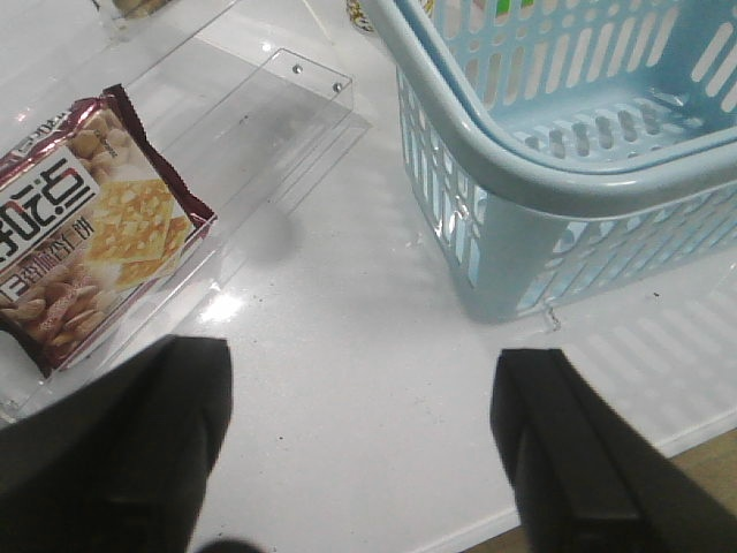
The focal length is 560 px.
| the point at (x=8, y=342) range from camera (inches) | 15 |
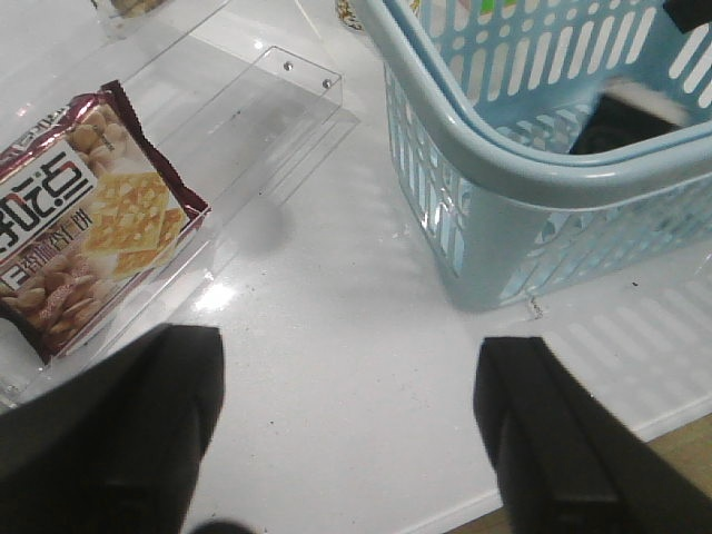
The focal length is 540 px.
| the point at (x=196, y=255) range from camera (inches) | 16 |
